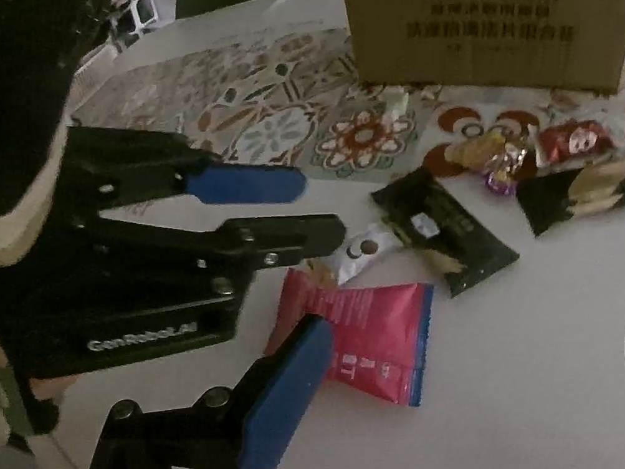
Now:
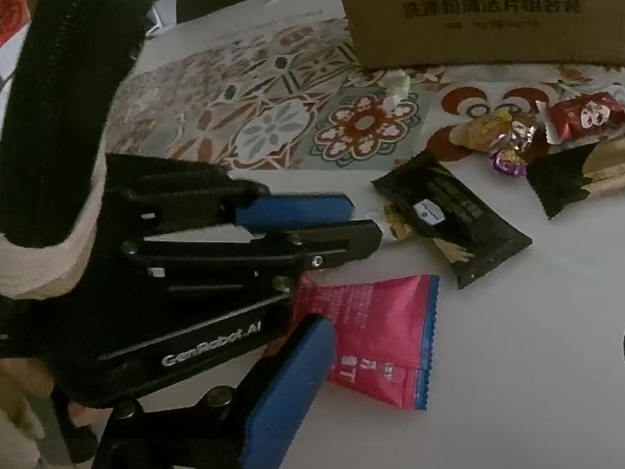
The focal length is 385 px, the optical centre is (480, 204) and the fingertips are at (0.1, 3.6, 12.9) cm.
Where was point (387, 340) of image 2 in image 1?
[386, 341]
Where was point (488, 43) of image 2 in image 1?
[484, 65]
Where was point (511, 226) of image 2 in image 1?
[501, 241]
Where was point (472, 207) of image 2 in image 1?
[464, 222]
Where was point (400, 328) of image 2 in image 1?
[397, 331]
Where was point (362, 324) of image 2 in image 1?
[362, 326]
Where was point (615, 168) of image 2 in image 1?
[599, 192]
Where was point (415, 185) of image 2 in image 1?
[412, 199]
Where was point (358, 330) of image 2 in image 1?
[358, 331]
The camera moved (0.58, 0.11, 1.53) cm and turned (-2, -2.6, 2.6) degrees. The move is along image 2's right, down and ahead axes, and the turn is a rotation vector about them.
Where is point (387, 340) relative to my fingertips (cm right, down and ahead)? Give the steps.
Same point in image 1: (386, 341)
Lens distortion: small
Corrected for the turn = (386, 341) rotated by (2, 2.6, -2.6) degrees = (411, 328)
Shift in x = 411 - 387 = 24 px
Pixels from centre = 411 - 480 = -69 px
Depth = (focal length * move right - pixels from centre * move ahead) / shift = (385 * 0.58 - (-69) * 1.53) / 24 = (223.3 - (-105.57)) / 24 = 328.87 / 24 = 13.7 cm
Right of the camera ≈ -3.5 cm
Down from the camera ≈ 5.1 cm
Offset = (right, down, depth) - fingertips = (-3.5, 5.1, 13.7) - (0.1, 3.6, 12.9) = (-3.6, 1.5, 0.8) cm
Is that point where the fingertips would close? maybe
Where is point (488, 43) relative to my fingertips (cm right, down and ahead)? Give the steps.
Same point in image 1: (484, 65)
Lens distortion: small
Corrected for the turn = (484, 65) rotated by (2, 2.6, -2.6) degrees = (495, 49)
Shift in x = 495 - 488 = 7 px, too small to triangulate
Depth ≈ 28.2 cm
Right of the camera ≈ 0.6 cm
Down from the camera ≈ -12.6 cm
Offset = (right, down, depth) - fingertips = (0.6, -12.6, 28.2) - (0.1, 3.6, 12.9) = (0.5, -16.2, 15.3) cm
Is that point where the fingertips would close? no
